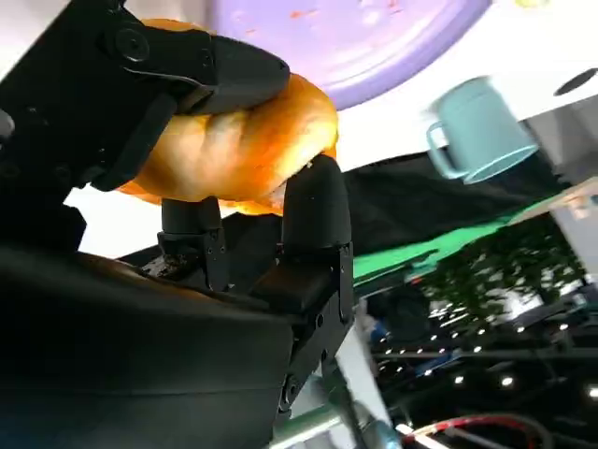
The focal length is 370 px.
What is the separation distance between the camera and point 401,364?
4.633 metres

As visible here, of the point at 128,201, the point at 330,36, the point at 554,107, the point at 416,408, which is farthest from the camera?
the point at 416,408

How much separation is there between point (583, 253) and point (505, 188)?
1.728 metres

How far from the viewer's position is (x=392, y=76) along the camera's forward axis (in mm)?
290

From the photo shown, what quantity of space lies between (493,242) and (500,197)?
300.0cm

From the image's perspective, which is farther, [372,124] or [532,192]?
[532,192]

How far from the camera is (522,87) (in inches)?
17.89

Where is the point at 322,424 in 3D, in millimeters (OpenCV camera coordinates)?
(74, 617, 1144)

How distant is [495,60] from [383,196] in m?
0.467

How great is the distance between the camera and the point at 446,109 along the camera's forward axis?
40.0 cm

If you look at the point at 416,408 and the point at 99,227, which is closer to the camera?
the point at 99,227

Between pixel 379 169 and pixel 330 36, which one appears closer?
pixel 330 36

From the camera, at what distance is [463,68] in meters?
0.361

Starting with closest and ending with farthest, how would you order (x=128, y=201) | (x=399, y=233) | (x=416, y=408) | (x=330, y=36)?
(x=330, y=36) < (x=128, y=201) < (x=399, y=233) < (x=416, y=408)

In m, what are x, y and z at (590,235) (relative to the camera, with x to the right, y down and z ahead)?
(1.637, 0.040, 2.032)

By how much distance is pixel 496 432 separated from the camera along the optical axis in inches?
139.86

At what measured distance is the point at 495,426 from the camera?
360.9 cm

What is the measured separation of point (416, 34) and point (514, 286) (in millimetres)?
3716

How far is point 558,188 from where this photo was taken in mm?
865

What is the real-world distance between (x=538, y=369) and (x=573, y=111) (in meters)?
3.920

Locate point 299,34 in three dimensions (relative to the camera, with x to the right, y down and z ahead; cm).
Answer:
(0.0, -12.4, 23.2)

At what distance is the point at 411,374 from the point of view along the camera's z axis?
459.3cm

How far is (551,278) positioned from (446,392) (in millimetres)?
2036
